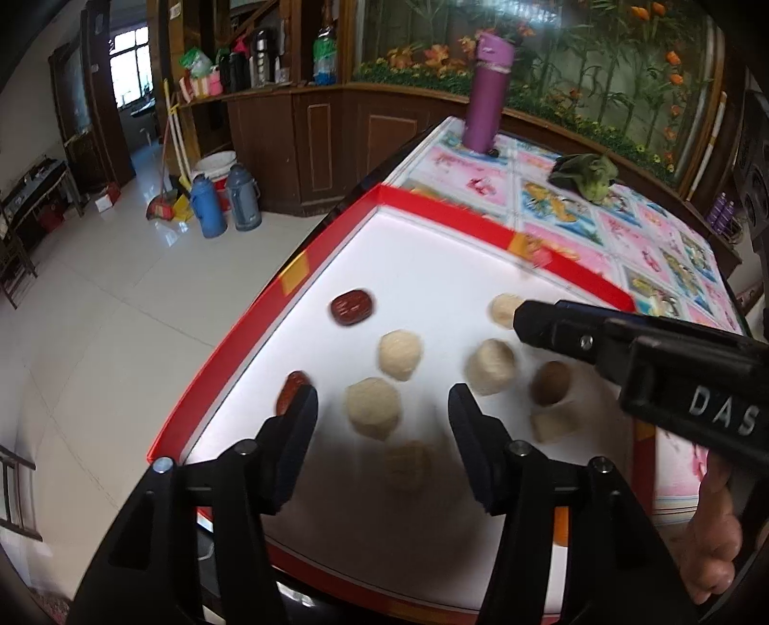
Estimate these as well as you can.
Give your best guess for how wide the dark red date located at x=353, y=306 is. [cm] 1.8
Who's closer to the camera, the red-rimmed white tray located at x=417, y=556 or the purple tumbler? red-rimmed white tray
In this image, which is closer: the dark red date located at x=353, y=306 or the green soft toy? dark red date
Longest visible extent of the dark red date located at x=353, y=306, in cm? 2.6
